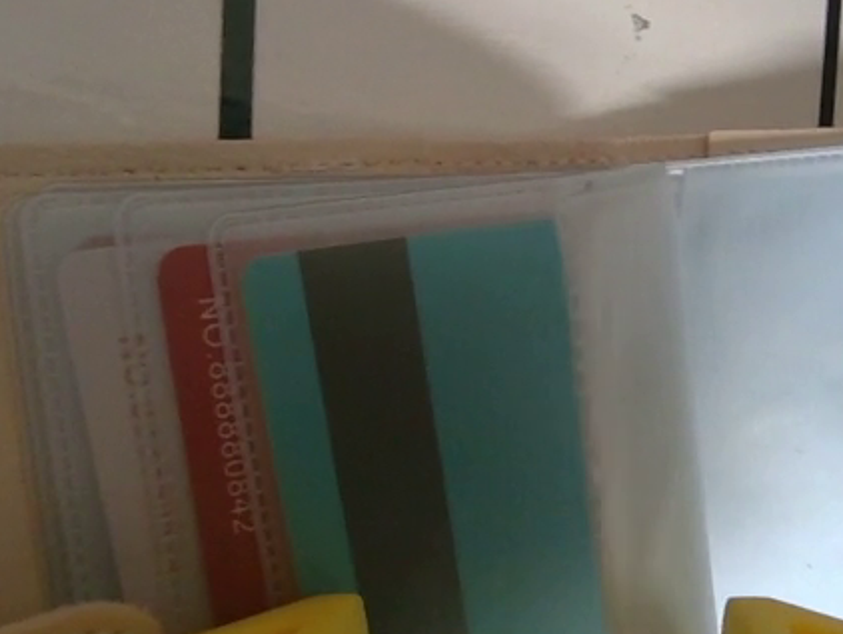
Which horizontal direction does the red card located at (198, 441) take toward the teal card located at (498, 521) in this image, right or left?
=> right
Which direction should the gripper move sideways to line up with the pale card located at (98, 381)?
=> left
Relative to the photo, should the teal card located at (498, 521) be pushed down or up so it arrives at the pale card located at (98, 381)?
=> up
